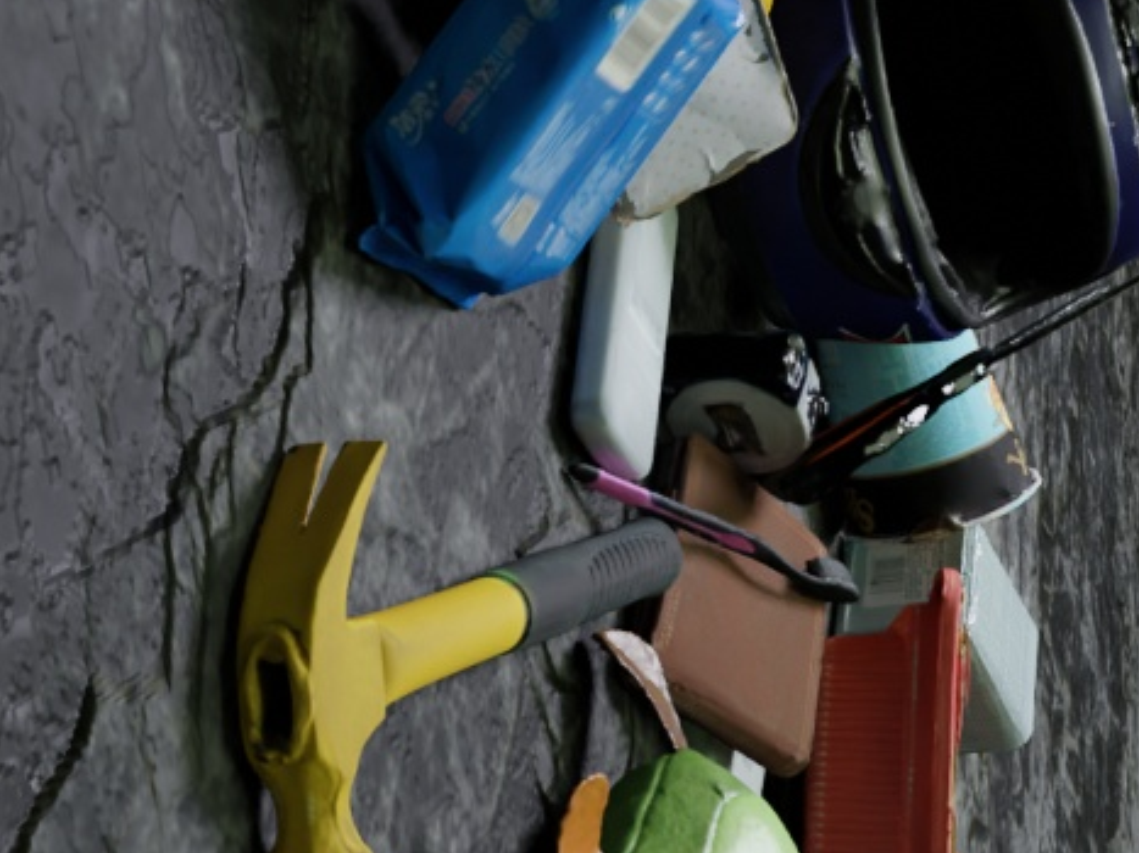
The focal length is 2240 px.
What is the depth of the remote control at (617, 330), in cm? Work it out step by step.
Edges: (632, 218), (608, 471)
Physical size parallel to the image plane ≈ 10.2 cm
Size in pixels = √((632 − 608)² + (471 − 218)²) = 254 px
Depth = focal length × physical size ÷ size in pixels = 2240 × 10.2 ÷ 254 = 90.0 cm
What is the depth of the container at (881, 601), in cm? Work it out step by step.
Edges: (970, 525), (970, 754)
Physical size parallel to the image plane ≈ 12.6 cm
Size in pixels = 754 − 525 = 229 px
Depth = focal length × physical size ÷ size in pixels = 2240 × 12.6 ÷ 229 = 123.2 cm
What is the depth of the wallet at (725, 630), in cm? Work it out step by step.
Edges: (687, 442), (795, 775)
Physical size parallel to the image plane ≈ 14.8 cm
Size in pixels = √((795 − 687)² + (775 − 442)²) = 350 px
Depth = focal length × physical size ÷ size in pixels = 2240 × 14.8 ÷ 350 = 94.7 cm
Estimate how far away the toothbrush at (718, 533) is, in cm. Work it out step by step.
Edges: (569, 475), (858, 591)
Physical size parallel to the image plane ≈ 12.8 cm
Size in pixels = √((858 − 569)² + (591 − 475)²) = 311 px
Depth = focal length × physical size ÷ size in pixels = 2240 × 12.8 ÷ 311 = 92.2 cm
